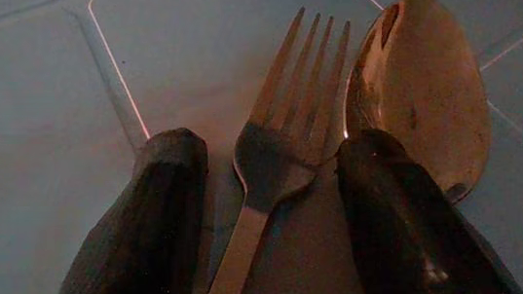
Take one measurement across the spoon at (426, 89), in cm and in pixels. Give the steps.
Physical size ≈ 4.5 cm
Edge pixels: (361, 50), (490, 128)
Size in the image = √((490 − 361)² + (128 − 50)²) = 151 px
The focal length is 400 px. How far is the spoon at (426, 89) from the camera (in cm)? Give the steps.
Depth = focal length × physical size / size in the image = 400 × 4.5 / 151 = 11.9 cm
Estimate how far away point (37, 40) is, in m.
0.131
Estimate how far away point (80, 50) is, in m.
0.129
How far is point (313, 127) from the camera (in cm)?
11.2
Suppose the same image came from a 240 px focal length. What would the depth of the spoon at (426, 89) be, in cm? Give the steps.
Depth = focal length × physical size / size in the image = 240 × 4.5 / 151 = 7.2 cm
